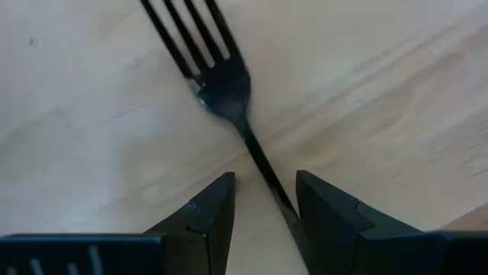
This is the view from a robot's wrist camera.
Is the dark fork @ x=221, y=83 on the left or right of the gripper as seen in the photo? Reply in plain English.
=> Looks like left.
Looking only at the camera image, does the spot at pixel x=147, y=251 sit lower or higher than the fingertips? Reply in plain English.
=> In the camera image, the spot at pixel x=147, y=251 appears lower than the fingertips.
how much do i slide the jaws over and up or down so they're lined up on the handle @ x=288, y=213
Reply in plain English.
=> Move 0.4 inches to the right and 0.6 inches down.
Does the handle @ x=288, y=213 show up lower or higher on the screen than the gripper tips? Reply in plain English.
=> In the image, the handle @ x=288, y=213 appears lower than the gripper tips.
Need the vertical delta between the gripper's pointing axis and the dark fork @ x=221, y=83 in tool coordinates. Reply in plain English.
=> 1.7 inches up in the wrist view.
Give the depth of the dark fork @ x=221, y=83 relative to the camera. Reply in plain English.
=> 4.0 inches, roughly.
